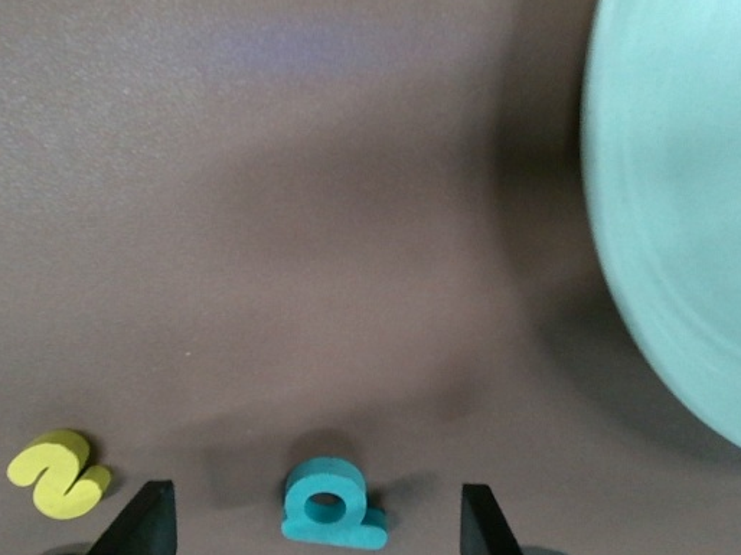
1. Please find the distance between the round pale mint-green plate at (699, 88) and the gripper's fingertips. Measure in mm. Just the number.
148
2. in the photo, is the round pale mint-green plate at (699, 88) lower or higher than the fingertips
higher
